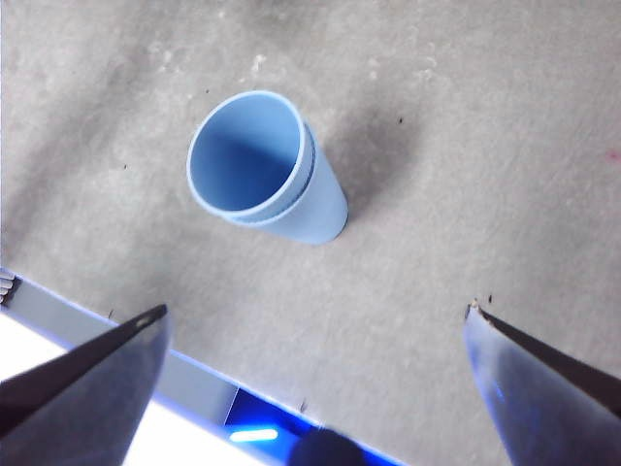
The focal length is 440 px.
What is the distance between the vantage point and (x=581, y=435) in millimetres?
78

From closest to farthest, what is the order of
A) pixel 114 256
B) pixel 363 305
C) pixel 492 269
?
pixel 492 269, pixel 363 305, pixel 114 256

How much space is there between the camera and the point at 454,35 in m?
0.383

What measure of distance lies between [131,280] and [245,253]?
0.418ft

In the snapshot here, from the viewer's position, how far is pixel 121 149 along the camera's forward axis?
19.34 inches

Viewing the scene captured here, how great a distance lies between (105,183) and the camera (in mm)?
486

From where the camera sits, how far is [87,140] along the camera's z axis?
1.691 feet

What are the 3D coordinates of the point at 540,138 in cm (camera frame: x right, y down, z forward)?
(16.8, -7.1, 33.3)

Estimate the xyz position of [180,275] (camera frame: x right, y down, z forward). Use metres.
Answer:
(-0.131, 0.042, 0.417)

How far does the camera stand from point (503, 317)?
309 mm

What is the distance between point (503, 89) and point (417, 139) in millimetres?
76

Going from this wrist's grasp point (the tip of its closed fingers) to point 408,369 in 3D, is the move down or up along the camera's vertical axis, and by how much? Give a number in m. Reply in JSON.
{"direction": "down", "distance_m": 0.075}

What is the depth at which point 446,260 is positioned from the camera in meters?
0.333

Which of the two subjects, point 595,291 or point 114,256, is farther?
point 114,256

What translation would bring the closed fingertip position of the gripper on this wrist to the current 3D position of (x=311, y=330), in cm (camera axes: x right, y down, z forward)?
(-0.5, 5.5, 22.2)

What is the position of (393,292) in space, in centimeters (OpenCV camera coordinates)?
(5.9, 4.8, 34.1)

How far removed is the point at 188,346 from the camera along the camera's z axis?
393 millimetres

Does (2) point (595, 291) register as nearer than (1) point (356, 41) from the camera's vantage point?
Yes

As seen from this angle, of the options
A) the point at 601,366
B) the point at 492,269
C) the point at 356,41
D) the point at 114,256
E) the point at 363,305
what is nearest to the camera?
the point at 601,366

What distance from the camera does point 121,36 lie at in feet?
1.788

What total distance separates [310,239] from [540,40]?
24.5 cm

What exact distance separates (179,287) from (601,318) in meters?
0.340

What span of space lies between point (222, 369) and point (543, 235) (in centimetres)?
27.5

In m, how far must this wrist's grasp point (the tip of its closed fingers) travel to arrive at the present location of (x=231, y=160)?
0.195

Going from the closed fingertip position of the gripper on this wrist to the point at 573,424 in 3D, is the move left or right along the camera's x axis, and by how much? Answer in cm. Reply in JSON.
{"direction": "right", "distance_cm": 4.7}

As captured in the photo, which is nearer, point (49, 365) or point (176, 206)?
point (49, 365)

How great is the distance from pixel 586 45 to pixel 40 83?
2.050ft
